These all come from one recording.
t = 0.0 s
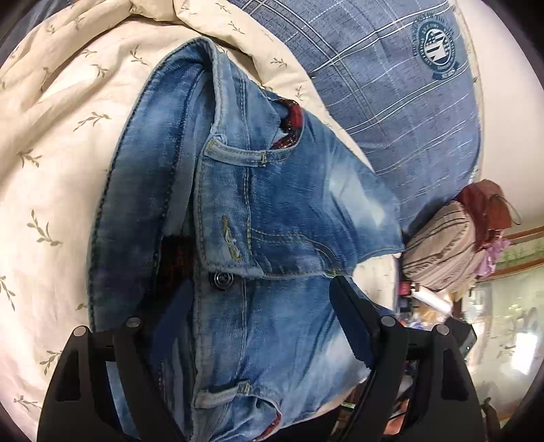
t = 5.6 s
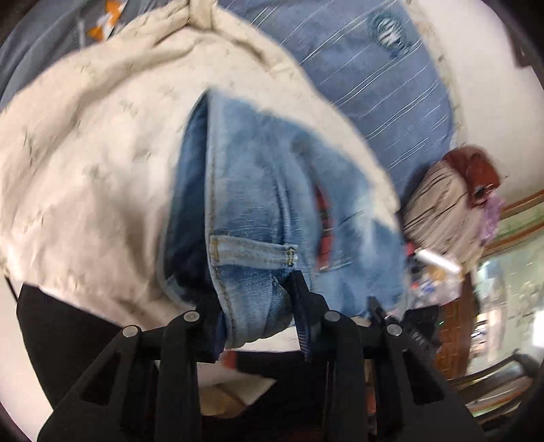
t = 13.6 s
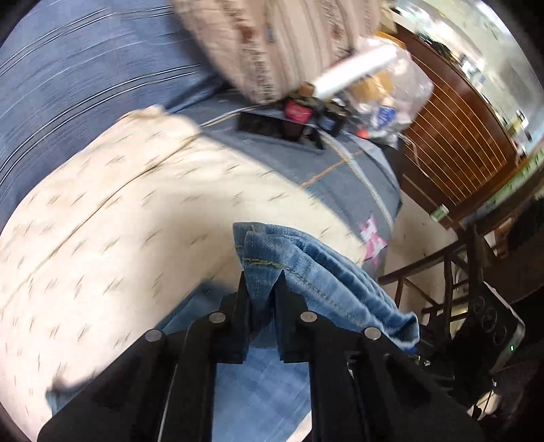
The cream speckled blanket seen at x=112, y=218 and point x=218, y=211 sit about 128 millimeters from each other.
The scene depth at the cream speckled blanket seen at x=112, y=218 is 193 millimeters.
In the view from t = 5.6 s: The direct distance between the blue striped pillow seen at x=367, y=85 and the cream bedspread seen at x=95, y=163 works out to 554 millimeters.
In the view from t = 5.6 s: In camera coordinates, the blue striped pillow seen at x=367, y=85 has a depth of 387 millimeters.
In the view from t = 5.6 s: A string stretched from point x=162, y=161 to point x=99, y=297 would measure 107 millimeters.
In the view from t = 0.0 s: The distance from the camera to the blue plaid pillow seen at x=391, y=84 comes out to 252 millimeters.
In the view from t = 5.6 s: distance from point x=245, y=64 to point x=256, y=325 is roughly 340 millimeters
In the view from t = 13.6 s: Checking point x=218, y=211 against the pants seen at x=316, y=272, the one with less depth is the pants seen at x=316, y=272.
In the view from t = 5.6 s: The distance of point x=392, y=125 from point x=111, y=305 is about 670 millimeters.
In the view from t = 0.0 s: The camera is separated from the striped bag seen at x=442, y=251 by 430 millimeters.
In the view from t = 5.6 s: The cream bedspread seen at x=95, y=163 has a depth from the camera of 102 millimeters.
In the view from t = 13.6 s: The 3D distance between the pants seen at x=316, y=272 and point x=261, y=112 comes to 340 millimeters.
